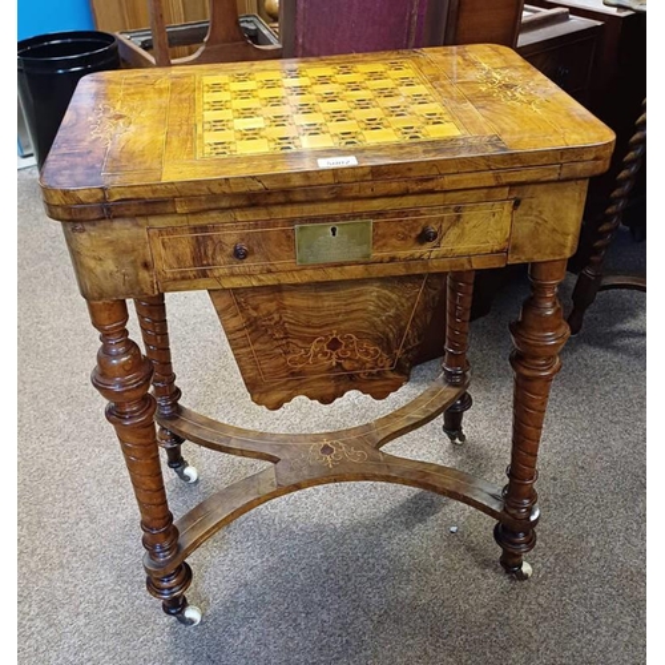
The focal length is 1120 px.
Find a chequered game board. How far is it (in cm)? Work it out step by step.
Location: (317, 108)
Edges: (200, 113), (442, 105)
Size in pixels = sqrt((442 - 200)^2 + (113 - 105)^2) = 242 px
Actual size: about 29.3 cm
Distance = focal length * actual size / size in pixels = 1120 * 29.3 / 242 = 135.6 cm
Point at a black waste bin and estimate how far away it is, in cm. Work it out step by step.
Location: (57, 77)
Edges: (28, 132), (85, 31)
Size in pixels = sqrt((85 - 28)^2 + (132 - 31)^2) = 116 px
Actual size: about 26.6 cm
Distance = focal length * actual size / size in pixels = 1120 * 26.6 / 116 = 256.8 cm
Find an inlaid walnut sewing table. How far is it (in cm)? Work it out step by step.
Location: (321, 261)
Edges: (101, 333), (608, 161)
Size in pixels = sqrt((608 - 101)^2 + (333 - 161)^2) = 535 px
Actual size: about 62.3 cm
Distance = focal length * actual size / size in pixels = 1120 * 62.3 / 535 = 130.4 cm
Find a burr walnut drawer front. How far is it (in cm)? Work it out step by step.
Location: (330, 241)
Edges: (154, 254), (508, 225)
Size in pixels = sqrt((508 - 154)^2 + (254 - 225)^2) = 355 px
Actual size: about 39.7 cm
Distance = focal length * actual size / size in pixels = 1120 * 39.7 / 355 = 125.3 cm
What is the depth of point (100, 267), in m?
1.23
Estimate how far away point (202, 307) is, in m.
2.31
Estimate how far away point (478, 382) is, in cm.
202.2
